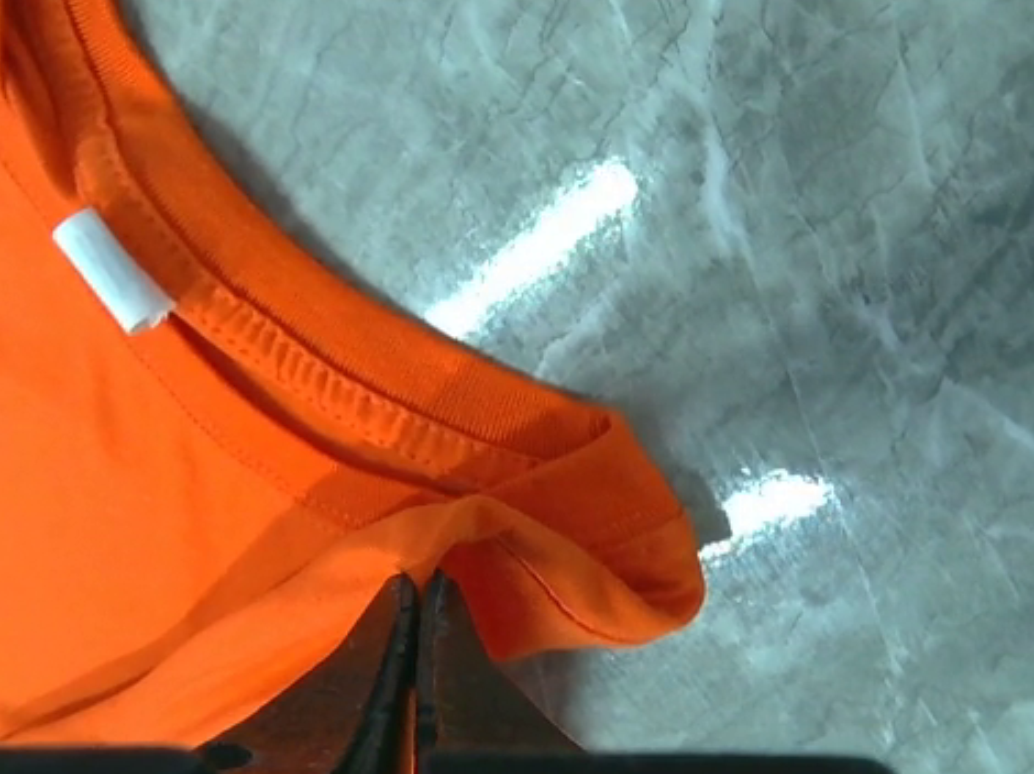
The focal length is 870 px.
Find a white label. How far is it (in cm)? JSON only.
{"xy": [124, 286], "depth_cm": 17.7}
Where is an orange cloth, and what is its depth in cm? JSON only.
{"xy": [23, 522], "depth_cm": 28.2}
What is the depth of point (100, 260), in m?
0.176
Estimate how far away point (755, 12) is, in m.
0.132
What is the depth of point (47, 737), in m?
0.333
